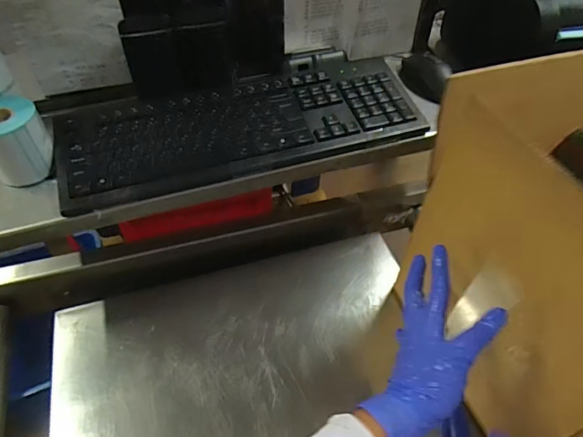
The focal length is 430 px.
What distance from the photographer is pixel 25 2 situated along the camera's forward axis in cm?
48.9

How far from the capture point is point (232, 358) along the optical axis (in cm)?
58.6

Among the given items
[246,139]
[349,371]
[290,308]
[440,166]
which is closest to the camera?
[440,166]

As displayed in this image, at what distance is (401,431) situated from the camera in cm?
33.7

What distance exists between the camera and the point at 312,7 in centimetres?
60.7

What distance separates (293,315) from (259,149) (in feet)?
0.82

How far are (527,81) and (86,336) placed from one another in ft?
2.10

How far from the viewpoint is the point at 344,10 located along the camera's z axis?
623mm

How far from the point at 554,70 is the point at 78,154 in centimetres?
53.4

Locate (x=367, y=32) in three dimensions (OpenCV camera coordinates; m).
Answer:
(0.114, -0.281, 0.656)

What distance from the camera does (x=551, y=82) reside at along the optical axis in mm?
474

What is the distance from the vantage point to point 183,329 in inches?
24.20

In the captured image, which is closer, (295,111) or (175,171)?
(175,171)

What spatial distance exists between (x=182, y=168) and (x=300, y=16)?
0.29m

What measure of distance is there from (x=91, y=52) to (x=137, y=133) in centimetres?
12.9

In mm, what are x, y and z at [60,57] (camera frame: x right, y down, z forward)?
(-288, -200, 537)

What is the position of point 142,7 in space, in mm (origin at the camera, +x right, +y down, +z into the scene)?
(-190, -269, 553)

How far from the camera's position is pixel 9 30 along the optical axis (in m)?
0.49

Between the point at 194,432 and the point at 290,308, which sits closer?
the point at 194,432

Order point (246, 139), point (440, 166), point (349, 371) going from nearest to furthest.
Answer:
point (440, 166) → point (246, 139) → point (349, 371)

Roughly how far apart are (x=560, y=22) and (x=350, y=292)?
445 mm

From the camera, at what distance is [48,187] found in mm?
492

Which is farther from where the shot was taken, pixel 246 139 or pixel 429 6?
pixel 429 6
